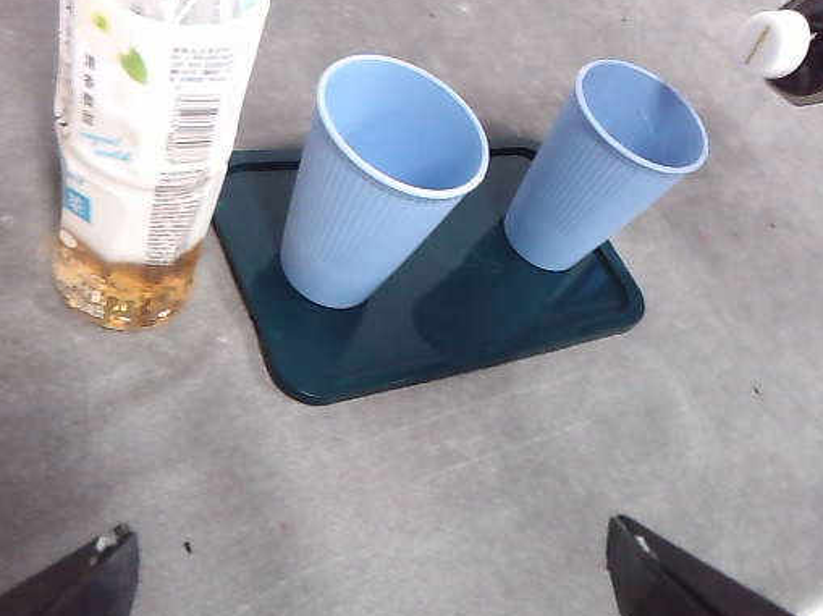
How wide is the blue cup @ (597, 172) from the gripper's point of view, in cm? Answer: 7.1cm
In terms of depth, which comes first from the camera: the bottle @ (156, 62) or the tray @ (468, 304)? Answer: the bottle
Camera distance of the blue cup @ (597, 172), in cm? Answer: 39.8cm
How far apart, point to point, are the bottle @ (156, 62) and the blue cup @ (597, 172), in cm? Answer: 25.6cm
